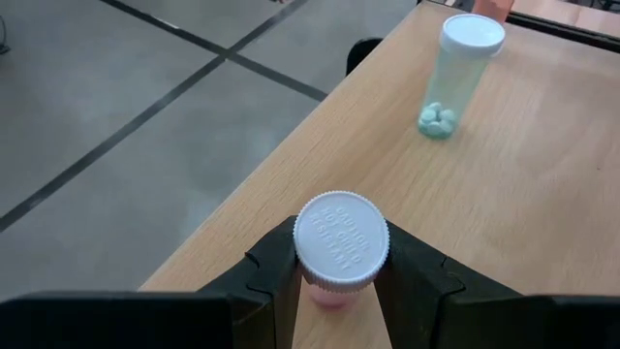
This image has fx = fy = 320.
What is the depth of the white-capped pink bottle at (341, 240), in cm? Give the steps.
Physical span ~ 2.8 cm
Endpoints: (330, 192), (354, 291)
Apparent span = sqrt((354 - 330)**2 + (291 - 192)**2) = 102 px
Distance = focal length * physical span / apparent span = 320 * 2.8 / 102 = 8.8 cm
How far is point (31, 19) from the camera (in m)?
2.206
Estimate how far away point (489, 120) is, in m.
0.181
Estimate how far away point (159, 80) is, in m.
1.777
